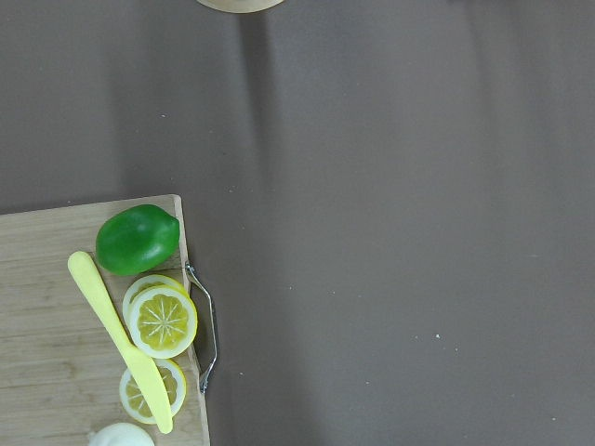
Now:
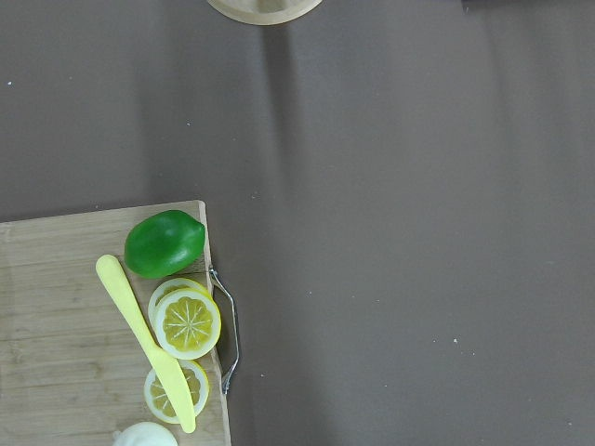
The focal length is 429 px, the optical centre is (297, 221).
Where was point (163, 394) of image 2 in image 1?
[138, 394]
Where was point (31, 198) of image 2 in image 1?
[0, 193]
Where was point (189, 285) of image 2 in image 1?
[164, 282]
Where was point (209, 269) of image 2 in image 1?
[185, 266]
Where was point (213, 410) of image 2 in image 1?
[191, 409]
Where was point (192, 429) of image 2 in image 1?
[170, 429]
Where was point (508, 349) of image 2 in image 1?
[491, 344]
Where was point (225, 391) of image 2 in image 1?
[203, 390]
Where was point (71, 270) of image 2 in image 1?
[42, 268]
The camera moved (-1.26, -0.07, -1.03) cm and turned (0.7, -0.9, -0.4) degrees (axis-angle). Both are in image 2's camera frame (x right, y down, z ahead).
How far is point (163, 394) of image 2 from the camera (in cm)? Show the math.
Same point in image 1: (138, 394)
Lens distortion: small
Without the rotation = (138, 394) rotated by (-0.7, 0.9, 0.4) degrees = (144, 398)
Disparity in x = 144 - 163 = -19 px
Pixels from centre = 144 - 297 = -153 px
Depth = (focal length * move right - pixels from centre * move ahead) / disparity = (429 * (-1.26) - (-153) * (-1.03)) / (-19) = (-540.54 - 157.59) / (-19) = -698.13 / (-19) = 36.7 cm
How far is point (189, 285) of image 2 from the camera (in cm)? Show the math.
Same point in image 1: (164, 282)
Lens distortion: small
Without the rotation = (164, 282) rotated by (-0.7, 0.9, 0.4) degrees = (171, 286)
Disparity in x = 171 - 189 = -18 px
Pixels from centre = 171 - 297 = -126 px
Depth = (focal length * move right - pixels from centre * move ahead) / disparity = (429 * (-1.26) - (-126) * (-1.03)) / (-18) = (-540.54 - 129.78) / (-18) = -670.32 / (-18) = 37.2 cm
